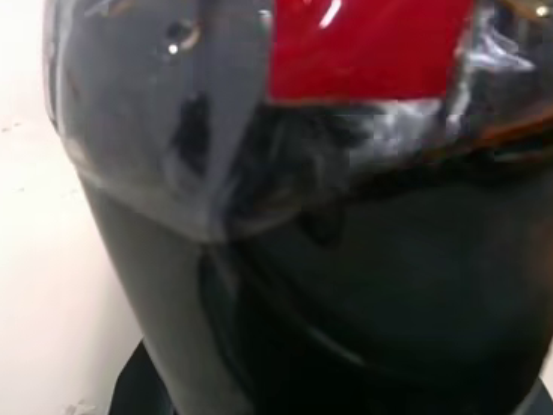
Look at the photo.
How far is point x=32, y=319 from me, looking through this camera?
6.7 inches
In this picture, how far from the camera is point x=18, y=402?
5.9 inches
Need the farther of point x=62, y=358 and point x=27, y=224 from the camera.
Point x=27, y=224
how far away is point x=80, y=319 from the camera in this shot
6.7 inches
